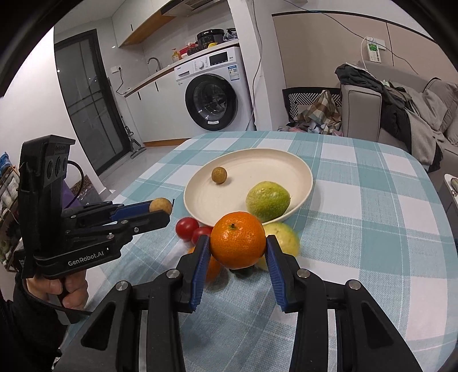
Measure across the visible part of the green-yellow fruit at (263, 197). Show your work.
True size ≈ 4.6 cm
Endpoints: (252, 188), (283, 213)
Size in the image = √((283 − 252)² + (213 − 188)²) = 40 px
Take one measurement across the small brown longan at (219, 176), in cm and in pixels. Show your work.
True size ≈ 3.0 cm
Endpoints: (219, 166), (219, 184)
Size in the image = 184 − 166 = 18 px
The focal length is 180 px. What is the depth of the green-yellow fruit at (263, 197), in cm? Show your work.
Depth = focal length × true size ÷ size in the image = 180 × 4.6 ÷ 40 = 20.7 cm
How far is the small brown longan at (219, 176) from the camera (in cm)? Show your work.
Depth = focal length × true size ÷ size in the image = 180 × 3.0 ÷ 18 = 30.0 cm
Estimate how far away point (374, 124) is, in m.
0.616
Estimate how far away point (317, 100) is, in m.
1.225
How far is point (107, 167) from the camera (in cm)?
185.5
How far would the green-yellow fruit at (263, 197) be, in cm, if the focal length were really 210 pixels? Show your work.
Depth = focal length × true size ÷ size in the image = 210 × 4.6 ÷ 40 = 24.1 cm
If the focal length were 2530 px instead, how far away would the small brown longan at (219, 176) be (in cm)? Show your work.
Depth = focal length × true size ÷ size in the image = 2530 × 3.0 ÷ 18 = 421.7 cm
